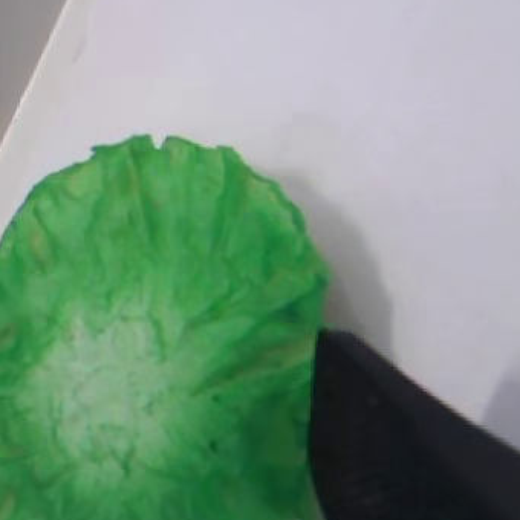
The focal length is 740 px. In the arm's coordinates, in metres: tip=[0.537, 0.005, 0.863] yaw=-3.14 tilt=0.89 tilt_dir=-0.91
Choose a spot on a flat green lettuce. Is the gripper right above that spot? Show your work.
Flat green lettuce: at (153, 389)
Spot straight below the gripper: (290, 397)
Gap right in the image ≈ -0.037 m
Gap up in the image ≈ 0.003 m
Image right, in the arm's axes = (cos(yaw), sin(yaw)) = (cos(-3.14), sin(-3.14)) = (-1.000, -0.002)
Image up, in the arm's axes = (-sin(yaw), cos(yaw)) = (0.002, -1.000)
Move = gap right × image right + gap up × image up = -0.037 × (-1.000, -0.002) + 0.003 × (0.002, -1.000) = (0.037, -0.003) m
Goal = tip + move = (0.537, 0.005) + (0.037, -0.003) = (0.574, 0.002) m
Distance to move = √(0.037² + (-0.003)²) = 0.037 m
Lined up (within 0.02 m)? 0.037 ≥ 0.02, so no
